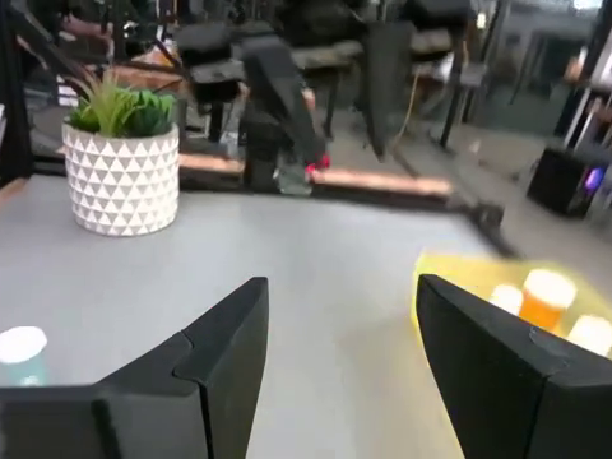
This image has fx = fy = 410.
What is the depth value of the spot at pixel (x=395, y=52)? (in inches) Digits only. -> 8.8
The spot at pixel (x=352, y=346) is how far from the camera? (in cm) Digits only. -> 39.2
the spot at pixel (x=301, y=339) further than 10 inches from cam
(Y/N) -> Y
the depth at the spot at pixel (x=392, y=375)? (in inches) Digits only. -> 14.4
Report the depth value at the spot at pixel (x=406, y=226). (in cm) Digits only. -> 64.4
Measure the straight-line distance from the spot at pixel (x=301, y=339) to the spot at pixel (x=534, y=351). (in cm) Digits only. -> 33.6
